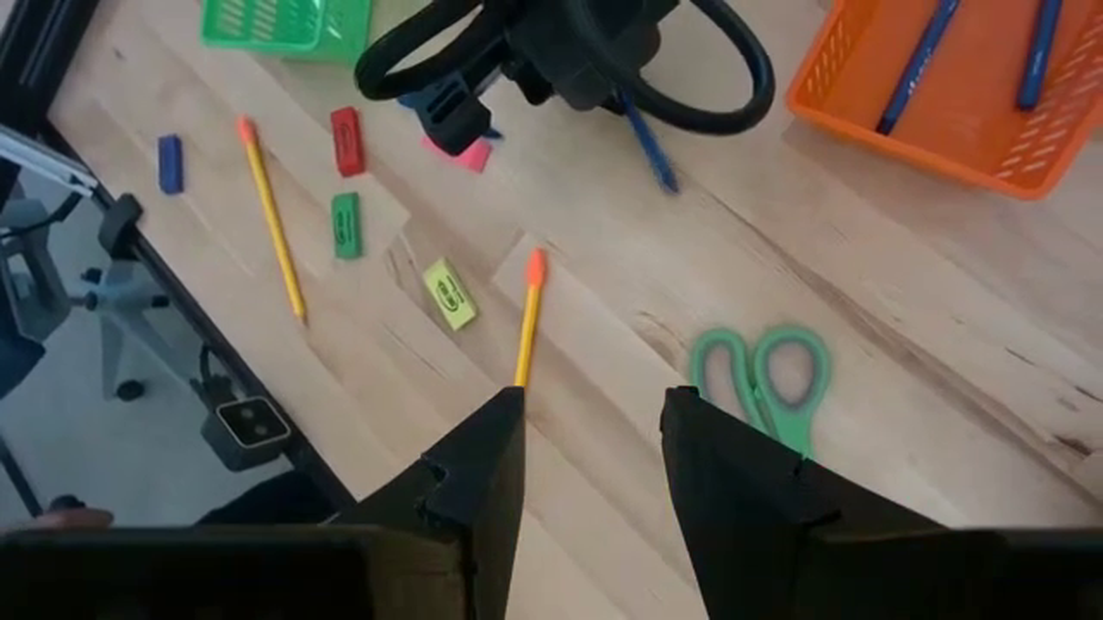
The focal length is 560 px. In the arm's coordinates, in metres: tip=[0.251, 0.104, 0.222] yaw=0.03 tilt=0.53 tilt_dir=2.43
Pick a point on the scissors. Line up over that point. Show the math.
Scissors: at (779, 415)
Spot straight below the gripper: (725, 341)
Gap right in the picture ≈ 0.030 m
Gap up in the picture ≈ -0.040 m
Picture right, in the arm's axes = (cos(yaw), sin(yaw)) = (cos(0.03), sin(0.03)) = (1.000, 0.030)
Picture up, in the arm's axes = (-sin(yaw), cos(yaw)) = (-0.030, 1.000)
Move = gap right · picture right + gap up · picture up = 0.030 · (1.000, 0.030) + (-0.040) · (-0.030, 1.000) = (0.031, -0.039) m
Target = tip + move = (0.251, 0.104) + (0.031, -0.039) = (0.282, 0.065) m
Distance to move = √(0.031² + (-0.039)²) = 0.050 m
Lined up before moving (within 0.02 m)? 0.050 ≥ 0.02, so no
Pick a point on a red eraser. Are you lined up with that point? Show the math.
Red eraser: at (347, 119)
Spot straight below the gripper: (725, 341)
Gap right in the picture ≈ -0.270 m
Gap up in the picture ≈ 0.160 m
Picture right, in the arm's axes = (cos(yaw), sin(yaw)) = (cos(0.03), sin(0.03)) = (1.000, 0.030)
Picture up, in the arm's axes = (-sin(yaw), cos(yaw)) = (-0.030, 1.000)
Move = gap right · picture right + gap up · picture up = -0.270 · (1.000, 0.030) + 0.160 · (-0.030, 1.000) = (-0.275, 0.152) m
Target = tip + move = (0.251, 0.104) + (-0.275, 0.152) = (-0.024, 0.256) m
Distance to move = √((-0.275)² + 0.152²) = 0.314 m
Lined up (within 0.02 m)? 0.314 ≥ 0.02, so no
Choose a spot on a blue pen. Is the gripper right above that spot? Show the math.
Blue pen: at (936, 33)
Spot straight below the gripper: (725, 341)
Gap right in the picture ≈ 0.102 m
Gap up in the picture ≈ 0.159 m
Picture right, in the arm's axes = (cos(yaw), sin(yaw)) = (cos(0.03), sin(0.03)) = (1.000, 0.030)
Picture up, in the arm's axes = (-sin(yaw), cos(yaw)) = (-0.030, 1.000)
Move = gap right · picture right + gap up · picture up = 0.102 · (1.000, 0.030) + 0.159 · (-0.030, 1.000) = (0.097, 0.162) m
Target = tip + move = (0.251, 0.104) + (0.097, 0.162) = (0.348, 0.266) m
Distance to move = √(0.097² + 0.162²) = 0.189 m
Lined up (within 0.02 m)? 0.189 ≥ 0.02, so no
